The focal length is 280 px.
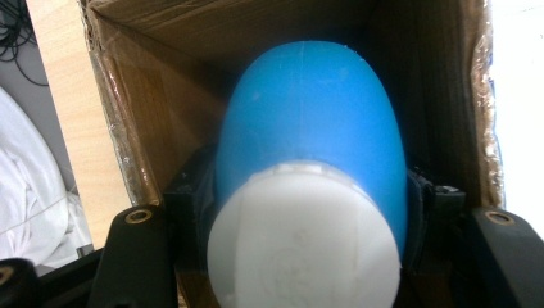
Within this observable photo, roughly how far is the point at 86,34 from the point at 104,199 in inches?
10.88

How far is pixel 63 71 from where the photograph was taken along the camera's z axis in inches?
11.46

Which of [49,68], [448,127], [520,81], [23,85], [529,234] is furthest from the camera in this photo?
[23,85]

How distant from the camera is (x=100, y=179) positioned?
30.1 centimetres

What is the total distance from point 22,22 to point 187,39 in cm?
136.9

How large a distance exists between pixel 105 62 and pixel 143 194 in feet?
0.13

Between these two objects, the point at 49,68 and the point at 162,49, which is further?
the point at 49,68

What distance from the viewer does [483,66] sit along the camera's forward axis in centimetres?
6.6

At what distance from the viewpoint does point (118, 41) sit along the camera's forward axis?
0.08 m

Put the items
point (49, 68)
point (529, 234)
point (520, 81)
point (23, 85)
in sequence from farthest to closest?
1. point (23, 85)
2. point (49, 68)
3. point (520, 81)
4. point (529, 234)

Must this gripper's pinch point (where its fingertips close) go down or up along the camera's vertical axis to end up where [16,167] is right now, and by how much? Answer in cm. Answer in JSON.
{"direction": "down", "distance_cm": 4.2}

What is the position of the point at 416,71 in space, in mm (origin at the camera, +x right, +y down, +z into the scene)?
(50, -29, 97)

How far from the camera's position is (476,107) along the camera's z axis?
0.226ft

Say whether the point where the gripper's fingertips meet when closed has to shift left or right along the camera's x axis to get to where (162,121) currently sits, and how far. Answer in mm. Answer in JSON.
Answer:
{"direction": "left", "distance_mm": 51}

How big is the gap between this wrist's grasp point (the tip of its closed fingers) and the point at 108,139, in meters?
0.26

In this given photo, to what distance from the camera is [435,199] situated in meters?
0.07

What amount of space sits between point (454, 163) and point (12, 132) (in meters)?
1.42

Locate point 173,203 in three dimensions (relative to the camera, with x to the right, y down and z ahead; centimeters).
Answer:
(-2.5, 1.3, 7.2)

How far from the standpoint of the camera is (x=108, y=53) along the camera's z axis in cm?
8.0

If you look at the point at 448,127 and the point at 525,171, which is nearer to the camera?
the point at 448,127

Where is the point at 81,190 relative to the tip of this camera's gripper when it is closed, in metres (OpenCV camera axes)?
(-0.224, 0.033, 0.196)

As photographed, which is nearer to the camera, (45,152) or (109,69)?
(109,69)

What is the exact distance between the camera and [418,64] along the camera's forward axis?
9.4 centimetres

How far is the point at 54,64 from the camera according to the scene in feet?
0.96

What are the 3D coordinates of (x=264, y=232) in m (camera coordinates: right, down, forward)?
(-0.002, 0.017, 0.059)

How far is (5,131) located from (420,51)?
1420mm

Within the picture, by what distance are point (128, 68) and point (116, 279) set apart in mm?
64
